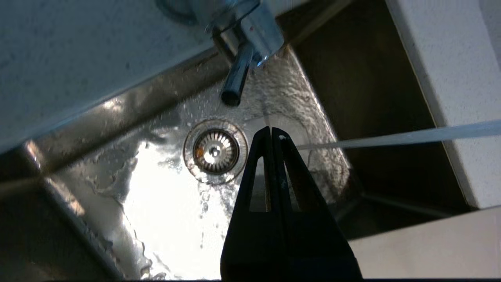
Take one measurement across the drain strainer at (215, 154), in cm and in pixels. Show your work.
Actual size: about 11.4 cm
Endpoints: (215, 120), (215, 183)
Apparent size = 183 - 120 = 63 px
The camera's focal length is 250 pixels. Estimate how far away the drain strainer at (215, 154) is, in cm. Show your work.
Distance from the camera = focal length * actual size / apparent size = 250 * 11.4 / 63 = 45.2 cm
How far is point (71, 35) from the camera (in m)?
0.190
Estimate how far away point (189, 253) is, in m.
0.435
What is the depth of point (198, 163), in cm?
44.5
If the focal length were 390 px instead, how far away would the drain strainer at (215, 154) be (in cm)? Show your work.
Distance from the camera = focal length * actual size / apparent size = 390 * 11.4 / 63 = 70.6 cm
